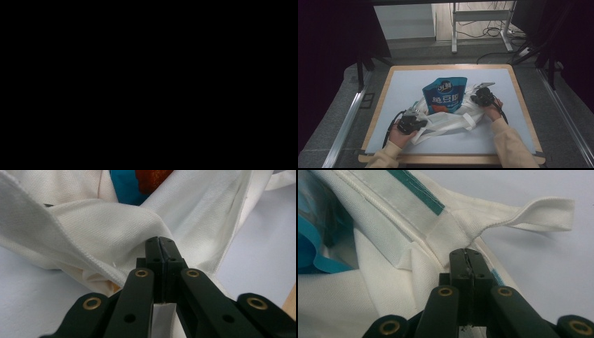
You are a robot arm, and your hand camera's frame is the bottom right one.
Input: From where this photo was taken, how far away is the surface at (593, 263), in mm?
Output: approximately 154 millimetres
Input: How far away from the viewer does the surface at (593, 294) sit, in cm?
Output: approximately 14.1 centimetres
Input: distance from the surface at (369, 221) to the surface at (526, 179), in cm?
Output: approximately 18.1 centimetres
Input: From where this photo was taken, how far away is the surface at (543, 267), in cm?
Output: approximately 15.3 centimetres
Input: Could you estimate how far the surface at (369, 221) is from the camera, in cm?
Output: approximately 12.8 centimetres
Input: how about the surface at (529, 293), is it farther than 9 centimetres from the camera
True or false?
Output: true
